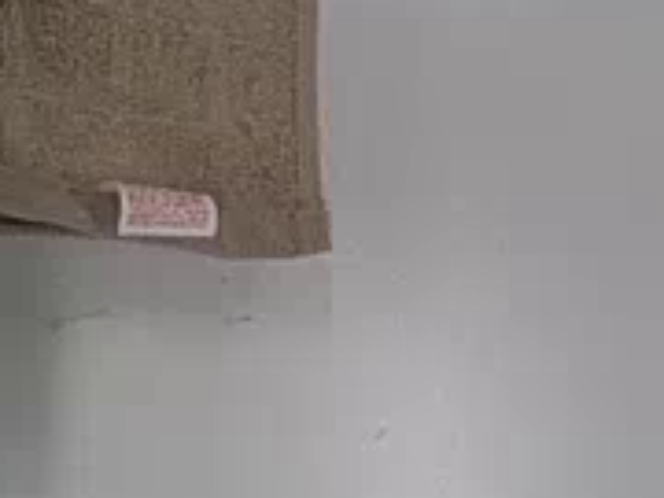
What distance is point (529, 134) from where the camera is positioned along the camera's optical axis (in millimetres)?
315

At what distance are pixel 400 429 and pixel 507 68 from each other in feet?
0.471

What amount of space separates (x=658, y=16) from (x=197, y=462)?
0.911 feet

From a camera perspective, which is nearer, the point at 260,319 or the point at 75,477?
the point at 75,477

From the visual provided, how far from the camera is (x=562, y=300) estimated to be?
0.317 m

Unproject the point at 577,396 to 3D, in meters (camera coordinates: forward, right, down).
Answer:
(0.317, 0.095, 0.057)

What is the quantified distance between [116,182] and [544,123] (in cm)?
17.6

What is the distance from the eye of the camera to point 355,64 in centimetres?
27.7

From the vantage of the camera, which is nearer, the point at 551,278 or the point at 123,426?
the point at 123,426

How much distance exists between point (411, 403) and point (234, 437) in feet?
0.217

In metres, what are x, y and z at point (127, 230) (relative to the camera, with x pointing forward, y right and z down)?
(0.205, -0.053, -0.005)

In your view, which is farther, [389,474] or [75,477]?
[389,474]

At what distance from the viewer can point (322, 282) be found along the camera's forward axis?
26.5 centimetres

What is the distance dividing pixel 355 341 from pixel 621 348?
0.126 metres

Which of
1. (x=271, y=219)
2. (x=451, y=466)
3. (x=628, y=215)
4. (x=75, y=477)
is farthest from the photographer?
(x=628, y=215)

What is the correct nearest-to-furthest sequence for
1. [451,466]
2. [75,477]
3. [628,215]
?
[75,477], [451,466], [628,215]

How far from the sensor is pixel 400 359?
0.910 ft

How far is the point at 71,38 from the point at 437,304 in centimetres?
15.1

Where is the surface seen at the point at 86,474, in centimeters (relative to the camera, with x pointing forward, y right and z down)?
(22.2, -6.9, 6.3)

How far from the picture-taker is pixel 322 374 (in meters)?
0.262

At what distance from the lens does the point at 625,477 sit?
326 millimetres

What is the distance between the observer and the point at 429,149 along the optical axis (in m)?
0.290

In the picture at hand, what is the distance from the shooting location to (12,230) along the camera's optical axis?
214 mm
